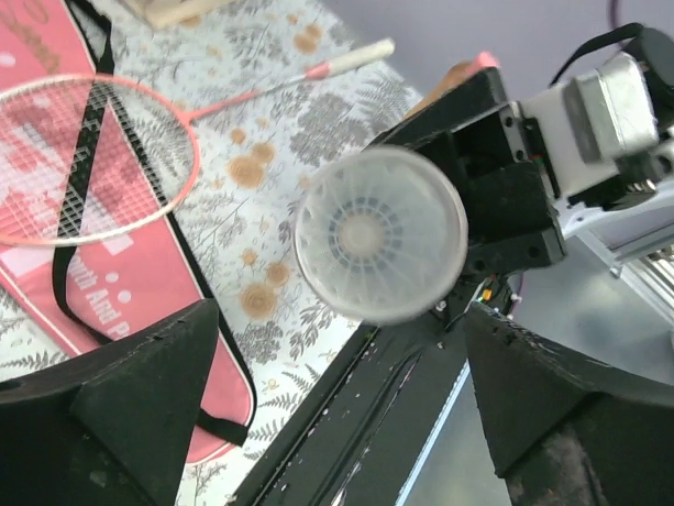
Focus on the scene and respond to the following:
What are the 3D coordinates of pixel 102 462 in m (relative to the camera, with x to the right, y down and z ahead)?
(-0.044, 0.039, 0.080)

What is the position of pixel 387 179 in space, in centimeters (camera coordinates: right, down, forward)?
(1.8, -2.6, 15.5)

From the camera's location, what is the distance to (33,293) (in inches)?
15.34

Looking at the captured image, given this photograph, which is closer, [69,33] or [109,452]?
[109,452]

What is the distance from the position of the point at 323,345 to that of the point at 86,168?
32.1 cm

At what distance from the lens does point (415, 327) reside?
1.811ft

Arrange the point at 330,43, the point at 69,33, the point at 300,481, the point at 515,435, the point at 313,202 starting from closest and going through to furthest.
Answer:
the point at 515,435, the point at 313,202, the point at 300,481, the point at 69,33, the point at 330,43

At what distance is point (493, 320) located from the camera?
0.396 ft

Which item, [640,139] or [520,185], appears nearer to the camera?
[640,139]

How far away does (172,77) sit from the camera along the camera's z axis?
0.563 meters

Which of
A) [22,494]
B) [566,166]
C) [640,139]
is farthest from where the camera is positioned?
[566,166]

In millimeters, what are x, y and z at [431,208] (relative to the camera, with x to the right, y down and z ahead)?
(34, -16, 154)

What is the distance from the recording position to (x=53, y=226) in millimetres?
420

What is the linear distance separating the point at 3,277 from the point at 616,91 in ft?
1.575

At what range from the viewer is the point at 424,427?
1.641 ft

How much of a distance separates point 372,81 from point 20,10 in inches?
18.84

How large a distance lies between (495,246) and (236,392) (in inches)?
11.51

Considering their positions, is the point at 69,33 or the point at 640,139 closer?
the point at 640,139

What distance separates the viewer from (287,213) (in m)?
0.548

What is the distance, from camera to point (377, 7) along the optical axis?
0.754 meters

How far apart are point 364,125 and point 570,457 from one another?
63.7 cm

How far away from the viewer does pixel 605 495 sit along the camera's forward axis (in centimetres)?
6.9

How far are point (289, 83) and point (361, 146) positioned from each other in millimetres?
141
